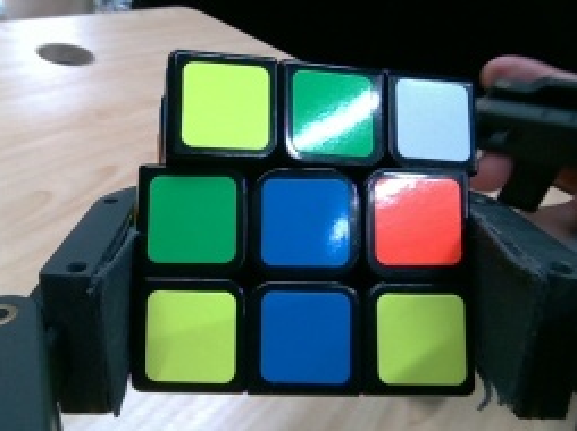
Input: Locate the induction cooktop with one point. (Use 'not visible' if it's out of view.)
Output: not visible
Input: Check whether the width of the cube near (307,237) is under 14 centimetres. (Use 'not visible' if it's out of view.)
Output: yep
